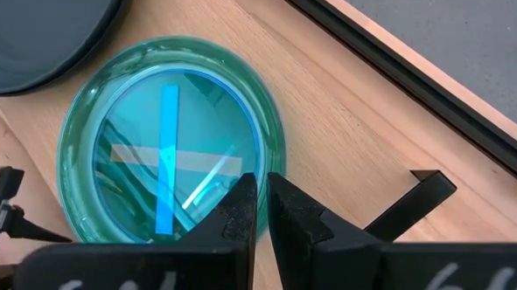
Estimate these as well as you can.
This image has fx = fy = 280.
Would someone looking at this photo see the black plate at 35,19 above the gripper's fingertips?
Yes.
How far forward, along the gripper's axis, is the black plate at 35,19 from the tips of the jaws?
Looks like 15.0 cm.
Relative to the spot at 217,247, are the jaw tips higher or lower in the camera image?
In the camera image, the jaw tips appear higher than the spot at 217,247.
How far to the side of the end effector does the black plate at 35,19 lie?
Around 17.4 cm to the left.
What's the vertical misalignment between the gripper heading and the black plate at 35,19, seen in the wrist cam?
Approximately 6.4 cm up.
